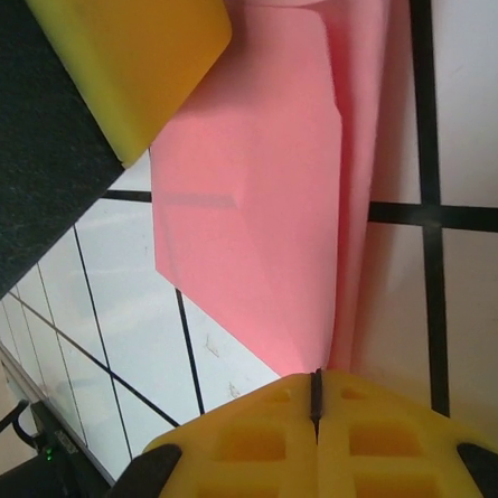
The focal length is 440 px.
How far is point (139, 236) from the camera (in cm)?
16.6
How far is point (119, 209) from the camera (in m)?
0.17
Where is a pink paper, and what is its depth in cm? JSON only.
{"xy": [246, 159], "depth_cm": 10.6}
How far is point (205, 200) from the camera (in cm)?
12.5
